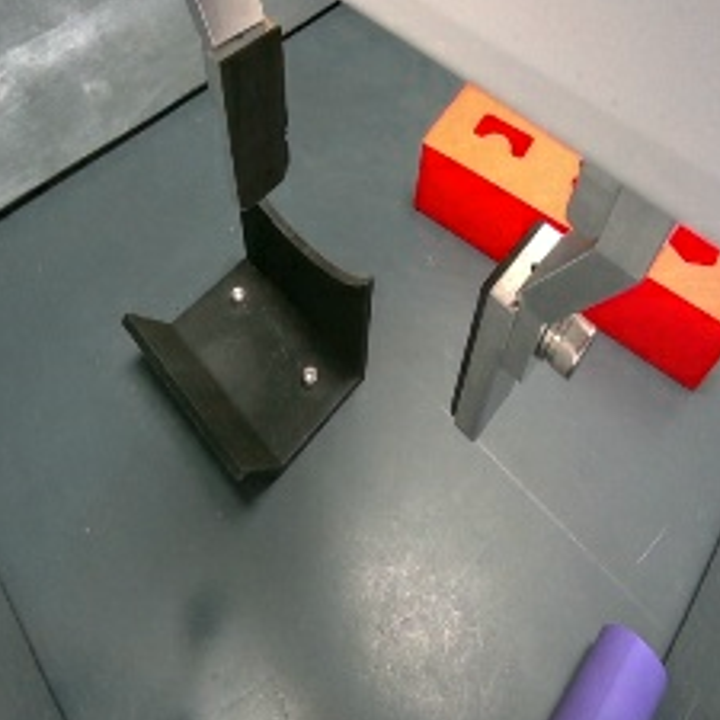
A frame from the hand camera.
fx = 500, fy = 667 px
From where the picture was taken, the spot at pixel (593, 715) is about 234 mm away.
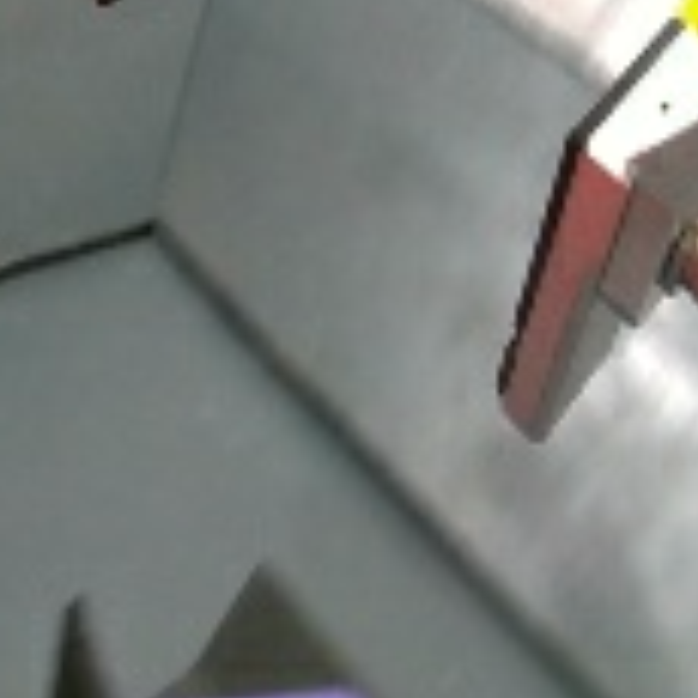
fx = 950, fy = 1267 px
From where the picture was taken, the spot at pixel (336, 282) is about 522 mm away.
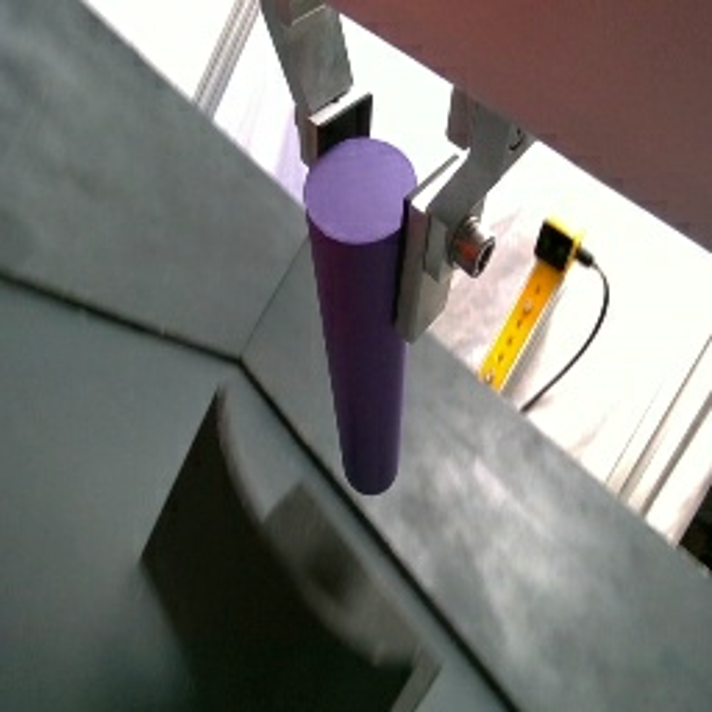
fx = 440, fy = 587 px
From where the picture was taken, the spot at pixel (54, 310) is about 327 mm away.
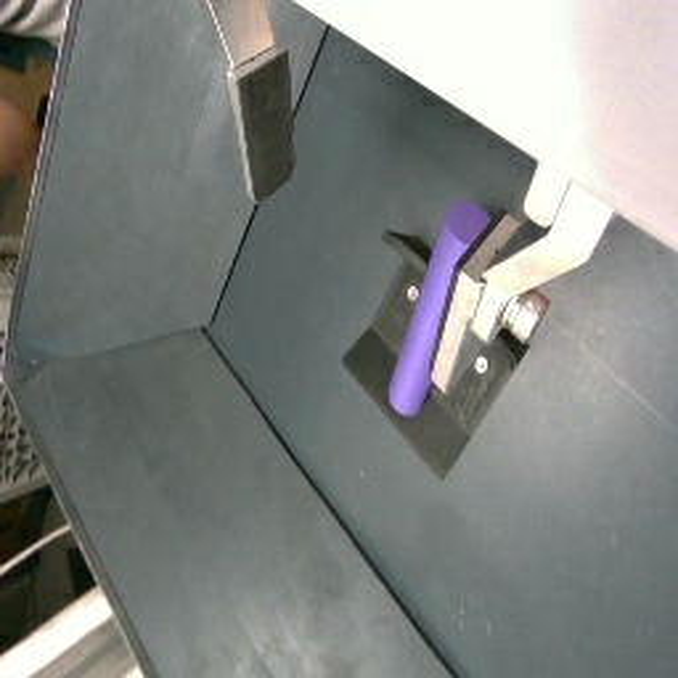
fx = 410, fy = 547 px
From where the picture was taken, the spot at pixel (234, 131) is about 428 mm away.
